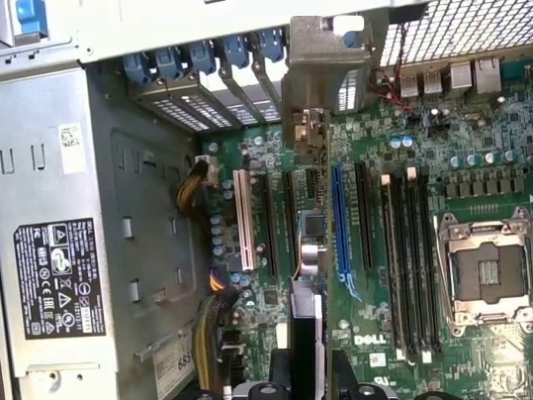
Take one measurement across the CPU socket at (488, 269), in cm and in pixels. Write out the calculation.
Physical span ~ 8.2 cm
Edges: (486, 222), (492, 323)
Span in the image = sqrt((492 - 486)**2 + (323 - 222)**2) = 101 px
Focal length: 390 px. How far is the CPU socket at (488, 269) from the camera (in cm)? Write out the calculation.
Distance = focal length * physical span / span in the image = 390 * 8.2 / 101 = 31.7 cm
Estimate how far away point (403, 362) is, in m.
0.330
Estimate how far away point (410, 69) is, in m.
0.291
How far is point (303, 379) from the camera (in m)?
0.146
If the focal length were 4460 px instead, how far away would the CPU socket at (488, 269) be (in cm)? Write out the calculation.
Distance = focal length * physical span / span in the image = 4460 * 8.2 / 101 = 362.1 cm
